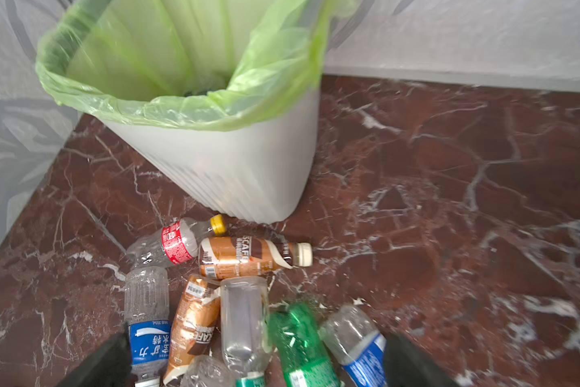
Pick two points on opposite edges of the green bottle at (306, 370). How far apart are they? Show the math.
Real span ≈ 5.8 cm
Edge pixels: (284, 378), (331, 362)
Span in the image = sqrt((331 - 284)^2 + (378 - 362)^2) = 50 px
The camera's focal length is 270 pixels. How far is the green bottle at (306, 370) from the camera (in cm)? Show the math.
Distance from the camera = focal length * real span / span in the image = 270 * 5.8 / 50 = 31.3 cm
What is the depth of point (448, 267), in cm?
37.8
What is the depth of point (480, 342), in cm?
33.8
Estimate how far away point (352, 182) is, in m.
0.460
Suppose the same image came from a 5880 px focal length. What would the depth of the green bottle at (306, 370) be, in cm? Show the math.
Distance from the camera = focal length * real span / span in the image = 5880 * 5.8 / 50 = 682.1 cm
